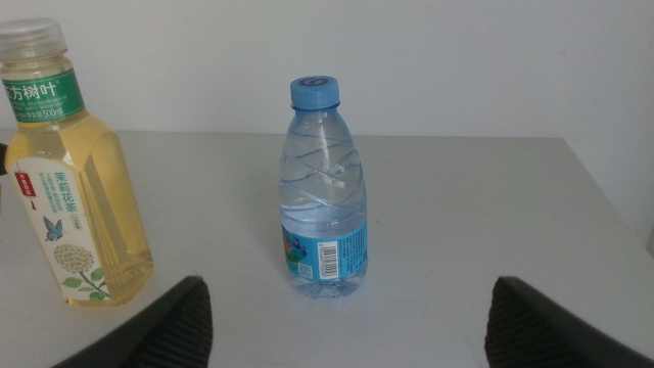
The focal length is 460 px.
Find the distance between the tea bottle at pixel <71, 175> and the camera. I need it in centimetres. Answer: It's roughly 29.8cm from the lens.
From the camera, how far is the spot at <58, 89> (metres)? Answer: 0.284m or so.
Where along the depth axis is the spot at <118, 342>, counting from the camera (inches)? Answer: Roughly 3.3in.
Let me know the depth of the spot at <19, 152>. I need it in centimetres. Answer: The spot at <19, 152> sits about 29.2cm away.
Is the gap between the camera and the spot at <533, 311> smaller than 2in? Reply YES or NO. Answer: NO
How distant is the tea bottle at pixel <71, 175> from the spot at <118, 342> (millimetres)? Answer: Straight line: 250mm.
